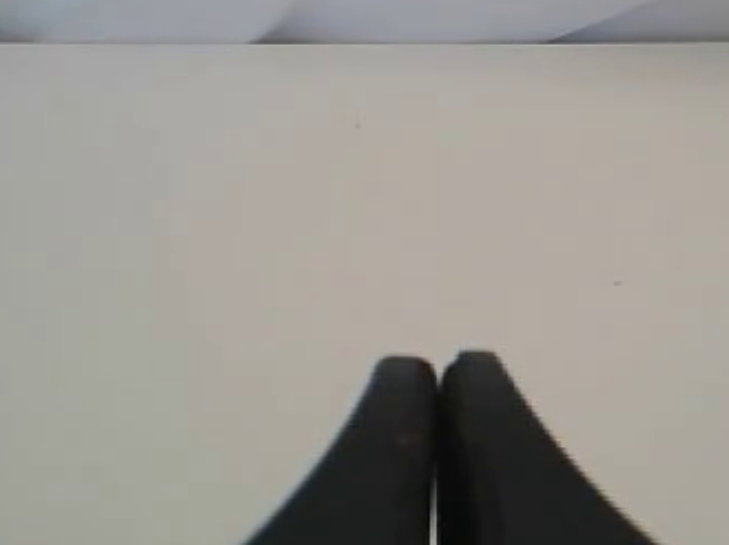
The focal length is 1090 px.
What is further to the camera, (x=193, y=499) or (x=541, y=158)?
(x=541, y=158)

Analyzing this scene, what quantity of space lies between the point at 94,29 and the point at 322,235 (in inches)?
11.15

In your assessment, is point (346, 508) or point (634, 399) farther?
point (634, 399)

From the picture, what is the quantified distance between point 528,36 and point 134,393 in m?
0.386

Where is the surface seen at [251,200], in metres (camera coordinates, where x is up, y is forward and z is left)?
(0.036, 0.550, 0.057)

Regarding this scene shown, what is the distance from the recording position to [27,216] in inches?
21.58

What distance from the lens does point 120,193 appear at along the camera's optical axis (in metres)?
0.562

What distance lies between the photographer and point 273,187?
22.12 inches

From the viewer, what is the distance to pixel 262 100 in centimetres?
64.5

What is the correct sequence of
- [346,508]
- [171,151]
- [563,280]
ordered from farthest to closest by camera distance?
[171,151]
[563,280]
[346,508]

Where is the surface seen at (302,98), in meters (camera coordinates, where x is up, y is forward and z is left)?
(0.104, 0.646, 0.037)

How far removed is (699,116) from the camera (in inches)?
23.91

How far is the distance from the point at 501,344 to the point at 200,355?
123mm

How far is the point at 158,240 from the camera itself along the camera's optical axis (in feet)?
1.724

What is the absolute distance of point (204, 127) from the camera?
62.1 cm

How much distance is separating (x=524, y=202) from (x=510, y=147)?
0.058 metres

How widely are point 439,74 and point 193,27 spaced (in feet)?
0.543

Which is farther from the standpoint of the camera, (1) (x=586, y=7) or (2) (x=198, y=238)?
(1) (x=586, y=7)

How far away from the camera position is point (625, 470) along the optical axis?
0.386 metres

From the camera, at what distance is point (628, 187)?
1.792 feet

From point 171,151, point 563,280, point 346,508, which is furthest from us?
point 171,151

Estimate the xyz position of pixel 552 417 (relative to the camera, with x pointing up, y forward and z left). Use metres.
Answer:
(-0.054, 0.412, -0.071)

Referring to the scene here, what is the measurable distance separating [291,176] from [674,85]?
24.4 centimetres
